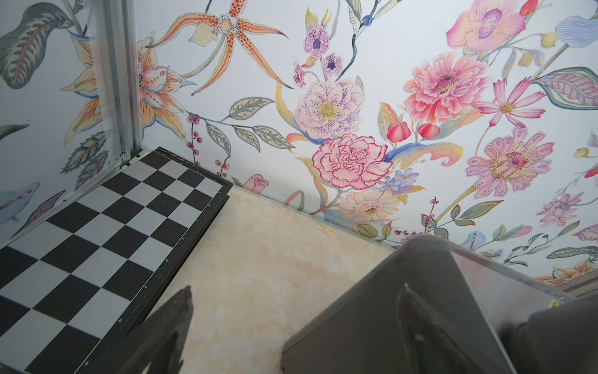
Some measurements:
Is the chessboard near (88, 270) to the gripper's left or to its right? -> Left, that's it.
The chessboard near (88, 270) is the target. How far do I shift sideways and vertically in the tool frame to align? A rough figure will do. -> Move 0.24 metres to the left and 0.10 metres down.
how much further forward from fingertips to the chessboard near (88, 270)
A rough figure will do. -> 0.11 metres or so.
